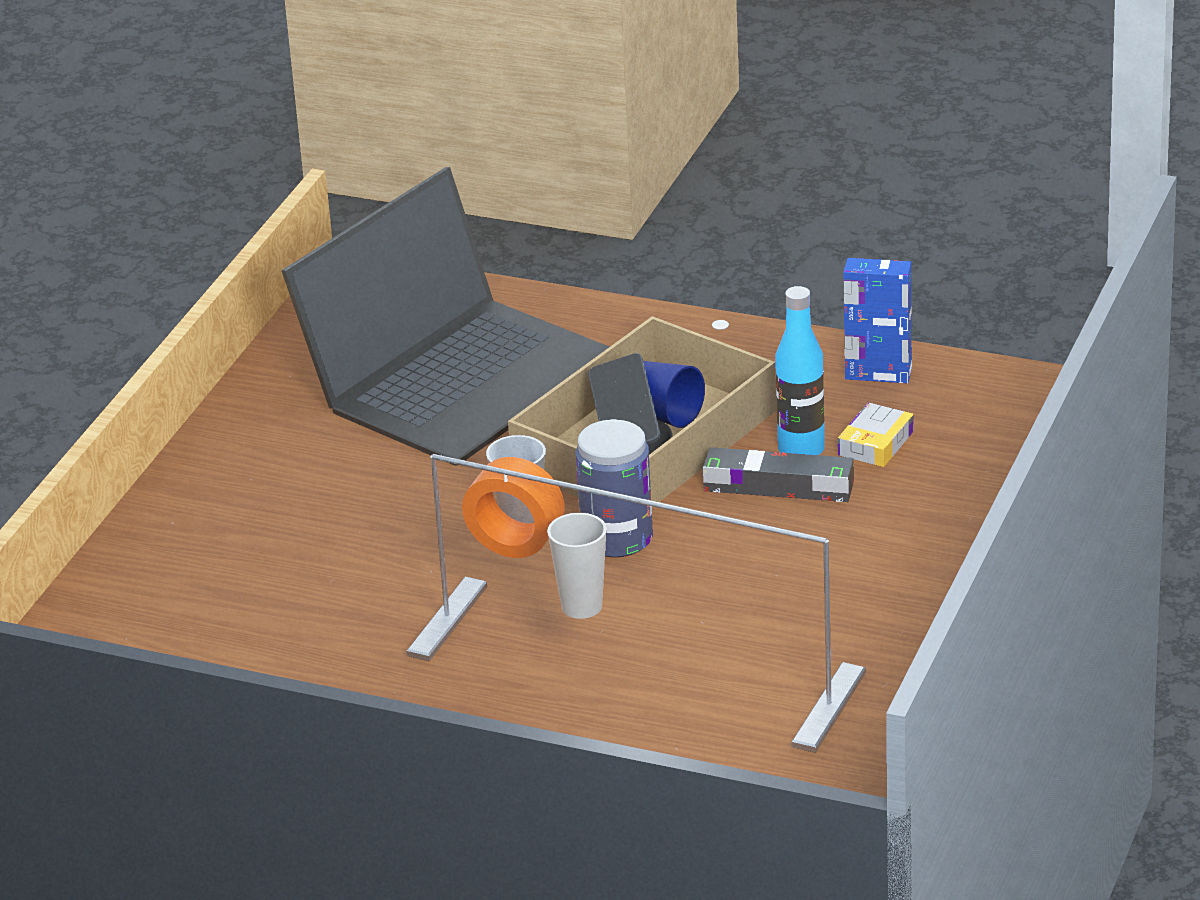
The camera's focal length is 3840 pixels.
Find the depth of the jar seen at (x=620, y=471). Answer in feet. Reply in plain English.
Measured from the camera, the jar seen at (x=620, y=471) is 15.3 feet away.
From the camera's point of view, is the phone seen at (x=625, y=394) more than 10 feet away?
yep
between the box seen at (x=875, y=434) and pixel (x=1027, y=64) which is further from camera
Reply in plain English.
Of the box seen at (x=875, y=434) and pixel (x=1027, y=64), the more distant from the viewpoint is pixel (x=1027, y=64).
hey which is further back, pixel (x=1021, y=140) or pixel (x=1141, y=424)
Reply in plain English.
Between pixel (x=1021, y=140) and pixel (x=1141, y=424), the one lying at greater depth is pixel (x=1021, y=140).
So how far away from us is the laptop seen at (x=423, y=328) in this picture in feet? Reply in plain English.
The laptop seen at (x=423, y=328) lies at roughly 16.8 feet from the camera.
